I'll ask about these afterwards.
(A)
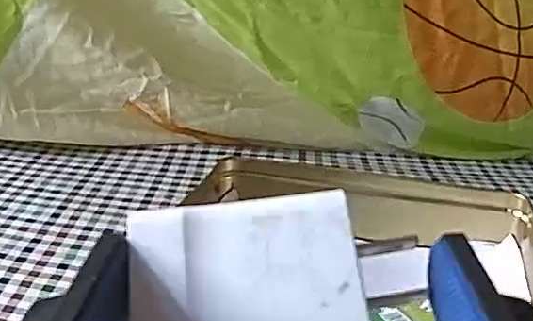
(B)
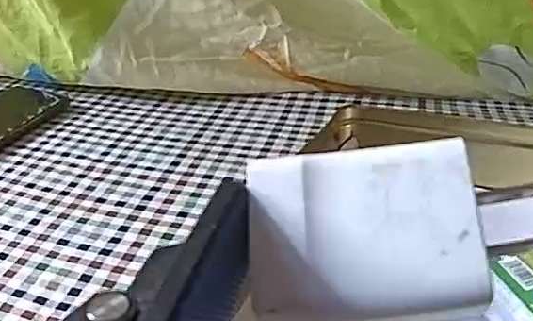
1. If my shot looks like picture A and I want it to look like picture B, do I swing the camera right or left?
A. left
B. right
A
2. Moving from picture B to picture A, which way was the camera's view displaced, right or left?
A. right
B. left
A
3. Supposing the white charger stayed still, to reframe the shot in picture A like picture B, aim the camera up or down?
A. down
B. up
A
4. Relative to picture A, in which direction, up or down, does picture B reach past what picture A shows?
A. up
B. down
B
